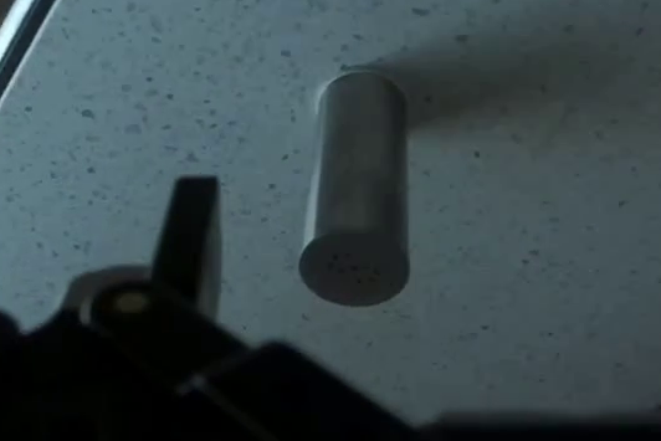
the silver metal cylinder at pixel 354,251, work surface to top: 0.081 metres
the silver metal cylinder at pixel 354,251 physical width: 0.028 metres
